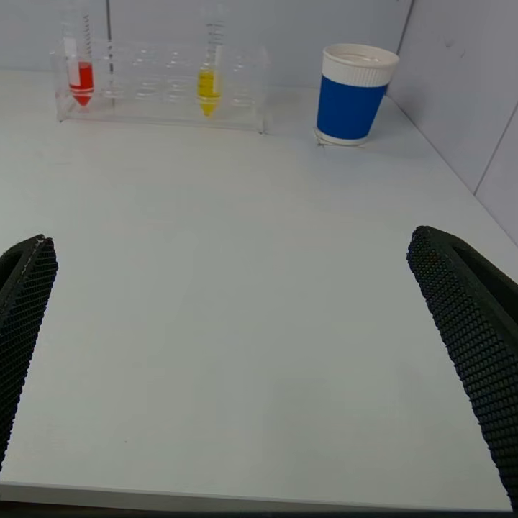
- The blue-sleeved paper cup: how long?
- Roughly 11.0 centimetres.
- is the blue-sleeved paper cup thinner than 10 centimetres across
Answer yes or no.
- Yes.
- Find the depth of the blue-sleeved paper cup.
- Estimated at 45.8 centimetres.
